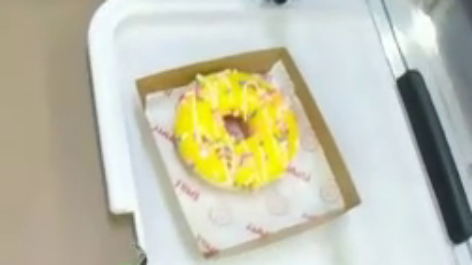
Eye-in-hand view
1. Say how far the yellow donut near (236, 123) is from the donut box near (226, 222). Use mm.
My estimate is 76 mm.
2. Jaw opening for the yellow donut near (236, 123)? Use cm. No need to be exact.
I'd put it at 9 cm.
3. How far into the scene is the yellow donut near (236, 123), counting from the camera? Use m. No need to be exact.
0.51 m, roughly.
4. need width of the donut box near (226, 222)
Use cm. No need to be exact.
Looks like 13 cm.
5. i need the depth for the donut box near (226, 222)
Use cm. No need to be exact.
The donut box near (226, 222) sits about 48 cm away.
